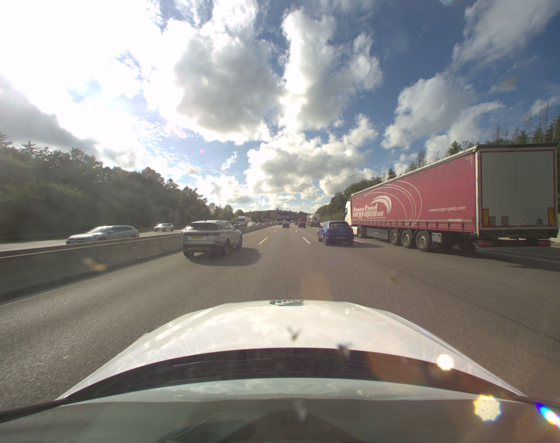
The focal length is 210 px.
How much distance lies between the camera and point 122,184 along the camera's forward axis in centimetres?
6375

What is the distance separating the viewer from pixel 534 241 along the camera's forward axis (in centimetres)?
714

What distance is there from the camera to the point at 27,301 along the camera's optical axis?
422 cm

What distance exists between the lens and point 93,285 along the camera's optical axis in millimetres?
5278

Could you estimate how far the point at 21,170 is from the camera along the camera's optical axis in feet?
119

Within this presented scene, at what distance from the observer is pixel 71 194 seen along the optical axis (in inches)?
1292

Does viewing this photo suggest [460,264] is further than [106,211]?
No

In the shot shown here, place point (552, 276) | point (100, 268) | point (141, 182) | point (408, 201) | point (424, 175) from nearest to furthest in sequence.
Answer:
point (552, 276) → point (100, 268) → point (424, 175) → point (408, 201) → point (141, 182)

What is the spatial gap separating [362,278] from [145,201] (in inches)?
3009

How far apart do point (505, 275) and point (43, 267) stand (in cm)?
1210

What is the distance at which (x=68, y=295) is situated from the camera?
15.0ft

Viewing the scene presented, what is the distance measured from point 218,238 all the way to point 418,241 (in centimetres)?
954

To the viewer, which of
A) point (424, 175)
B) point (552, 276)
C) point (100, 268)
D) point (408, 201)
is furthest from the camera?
point (408, 201)

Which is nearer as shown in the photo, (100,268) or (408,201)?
(100,268)

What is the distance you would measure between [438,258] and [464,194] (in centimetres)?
248

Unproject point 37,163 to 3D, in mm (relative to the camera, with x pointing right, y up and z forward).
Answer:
(-51563, 11668, 43780)

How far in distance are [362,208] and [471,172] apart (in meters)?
10.6

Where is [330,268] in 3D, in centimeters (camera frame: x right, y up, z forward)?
(148, -152, 672)

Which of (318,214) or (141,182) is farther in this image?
(141,182)

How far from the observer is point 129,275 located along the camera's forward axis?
624 cm

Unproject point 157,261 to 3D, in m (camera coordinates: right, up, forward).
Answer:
(-5.06, -1.64, 8.40)

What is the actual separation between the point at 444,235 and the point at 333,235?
4.85m

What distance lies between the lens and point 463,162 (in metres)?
7.52
